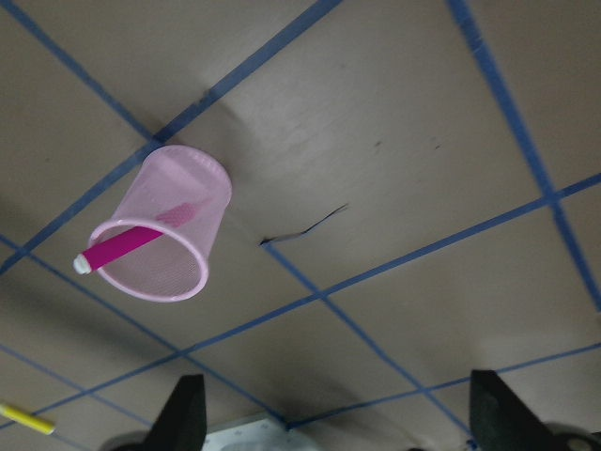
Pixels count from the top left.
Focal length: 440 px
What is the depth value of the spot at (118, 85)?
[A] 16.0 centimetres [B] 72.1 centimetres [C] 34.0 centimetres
[C]
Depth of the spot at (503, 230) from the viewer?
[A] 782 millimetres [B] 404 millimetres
[B]
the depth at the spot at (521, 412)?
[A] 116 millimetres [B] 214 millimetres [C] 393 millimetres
[A]
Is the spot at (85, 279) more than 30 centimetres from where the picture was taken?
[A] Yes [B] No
[A]
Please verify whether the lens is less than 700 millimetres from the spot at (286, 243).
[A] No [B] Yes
[B]
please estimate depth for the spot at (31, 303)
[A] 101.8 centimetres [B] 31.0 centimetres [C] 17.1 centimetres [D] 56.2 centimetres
[D]
